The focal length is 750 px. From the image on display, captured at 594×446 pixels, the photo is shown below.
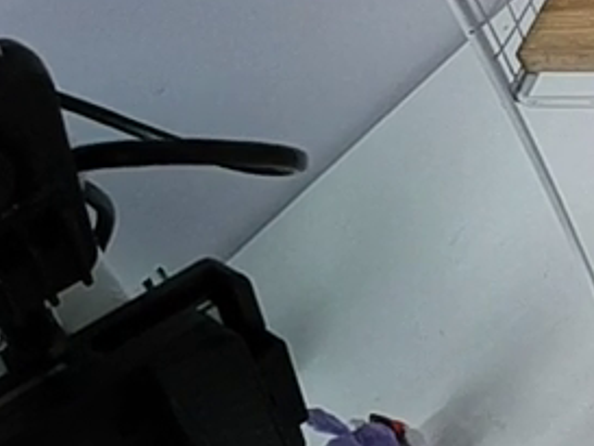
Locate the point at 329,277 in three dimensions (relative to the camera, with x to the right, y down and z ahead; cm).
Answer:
(2.7, 4.5, 61.3)

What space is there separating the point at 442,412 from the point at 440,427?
0.037 feet

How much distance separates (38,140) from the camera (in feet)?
0.38

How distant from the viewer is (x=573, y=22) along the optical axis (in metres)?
0.23

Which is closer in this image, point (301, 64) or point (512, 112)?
point (512, 112)

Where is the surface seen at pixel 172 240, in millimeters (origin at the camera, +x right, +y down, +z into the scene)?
(-115, 16, 687)

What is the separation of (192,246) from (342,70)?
8.59 inches

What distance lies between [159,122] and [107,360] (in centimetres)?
50.7

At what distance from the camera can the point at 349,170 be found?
2.261 ft

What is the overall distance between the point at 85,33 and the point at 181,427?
50.3cm

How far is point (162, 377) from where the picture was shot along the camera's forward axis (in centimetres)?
14.5

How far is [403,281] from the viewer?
56.2cm

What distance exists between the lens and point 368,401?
50.4cm

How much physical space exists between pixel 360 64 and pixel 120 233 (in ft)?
0.90

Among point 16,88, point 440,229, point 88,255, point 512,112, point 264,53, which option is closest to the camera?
point 16,88

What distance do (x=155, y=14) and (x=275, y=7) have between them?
0.357ft

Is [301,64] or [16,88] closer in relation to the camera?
[16,88]

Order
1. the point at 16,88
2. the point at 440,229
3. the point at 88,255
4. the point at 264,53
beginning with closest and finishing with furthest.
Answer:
the point at 16,88 → the point at 88,255 → the point at 440,229 → the point at 264,53

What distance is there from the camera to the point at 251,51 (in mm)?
651

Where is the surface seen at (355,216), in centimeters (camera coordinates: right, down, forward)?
(5.0, -0.6, 64.2)

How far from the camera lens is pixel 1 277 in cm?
12.8

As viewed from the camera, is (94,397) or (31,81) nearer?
(31,81)

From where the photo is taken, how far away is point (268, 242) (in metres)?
0.69
